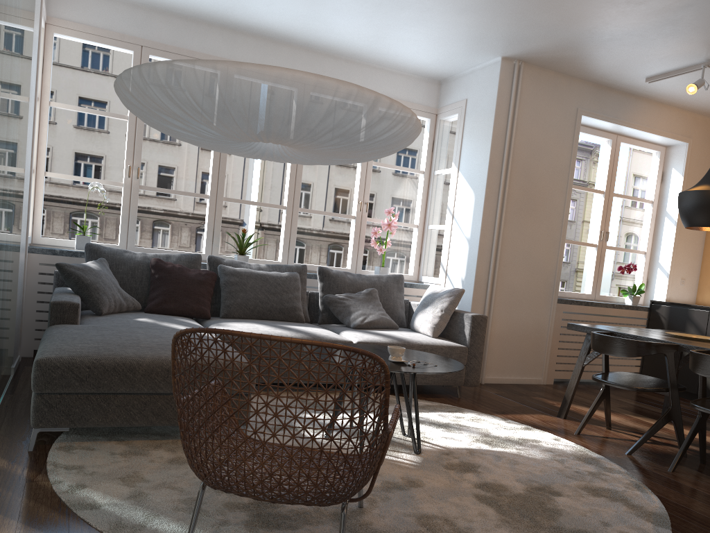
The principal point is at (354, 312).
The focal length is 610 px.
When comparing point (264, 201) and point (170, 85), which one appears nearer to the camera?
point (170, 85)

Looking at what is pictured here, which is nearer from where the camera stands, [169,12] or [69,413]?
[69,413]

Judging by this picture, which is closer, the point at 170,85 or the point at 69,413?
the point at 170,85

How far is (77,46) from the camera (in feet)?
180

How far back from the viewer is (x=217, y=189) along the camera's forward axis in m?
5.26

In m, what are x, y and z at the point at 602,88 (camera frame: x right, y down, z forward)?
(2.28, -2.06, 5.64)

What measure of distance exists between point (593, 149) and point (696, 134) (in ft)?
185

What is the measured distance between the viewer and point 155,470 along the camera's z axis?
8.25ft

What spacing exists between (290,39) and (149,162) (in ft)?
183

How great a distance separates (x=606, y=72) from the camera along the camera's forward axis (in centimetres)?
526

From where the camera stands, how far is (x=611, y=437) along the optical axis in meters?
3.96

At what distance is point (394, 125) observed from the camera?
8.86ft

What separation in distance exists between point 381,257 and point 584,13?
50.6 metres

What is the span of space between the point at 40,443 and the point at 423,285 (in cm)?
381

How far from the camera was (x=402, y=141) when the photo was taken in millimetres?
2931

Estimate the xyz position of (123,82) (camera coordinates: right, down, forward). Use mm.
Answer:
(-977, -972, 2590)

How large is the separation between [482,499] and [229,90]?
1956 millimetres

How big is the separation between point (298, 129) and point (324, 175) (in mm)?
53486

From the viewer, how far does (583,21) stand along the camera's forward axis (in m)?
4.31

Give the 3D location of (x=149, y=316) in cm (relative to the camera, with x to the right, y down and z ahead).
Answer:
(-136, 3, 407)

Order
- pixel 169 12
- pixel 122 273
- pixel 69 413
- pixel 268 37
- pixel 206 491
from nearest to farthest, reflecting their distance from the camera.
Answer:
pixel 206 491 → pixel 69 413 → pixel 122 273 → pixel 169 12 → pixel 268 37

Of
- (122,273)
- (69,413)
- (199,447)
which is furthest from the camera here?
(122,273)

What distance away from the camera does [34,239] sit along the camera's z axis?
4.72m
